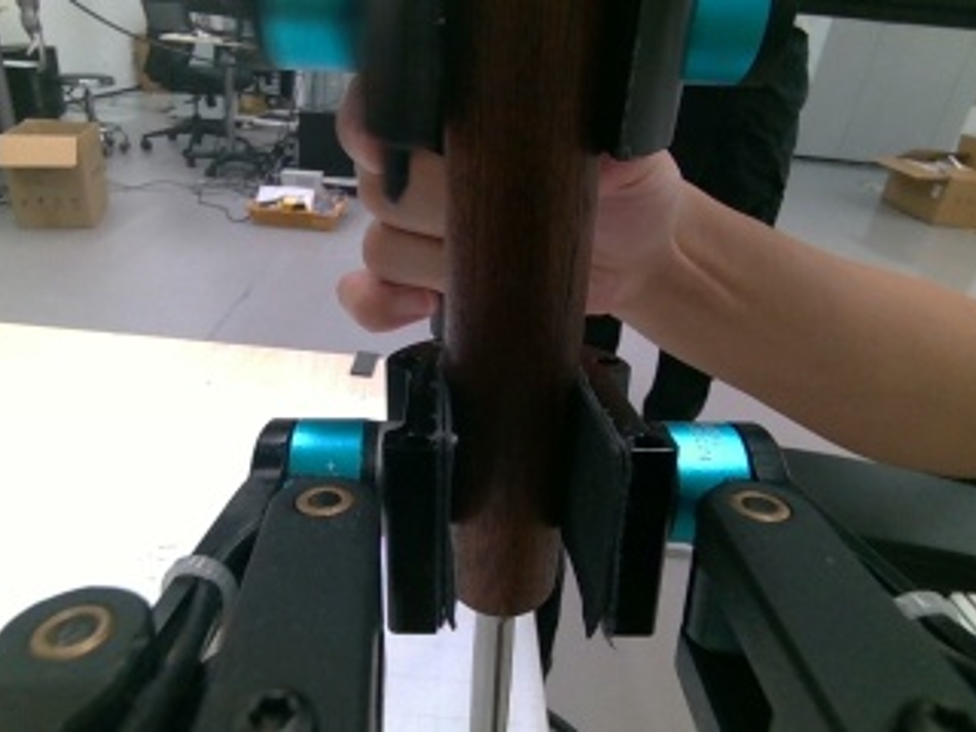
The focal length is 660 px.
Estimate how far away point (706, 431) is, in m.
0.078
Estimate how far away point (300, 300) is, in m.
2.240
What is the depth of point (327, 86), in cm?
344.7
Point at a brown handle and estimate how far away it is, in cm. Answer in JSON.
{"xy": [523, 163], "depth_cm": 7.1}
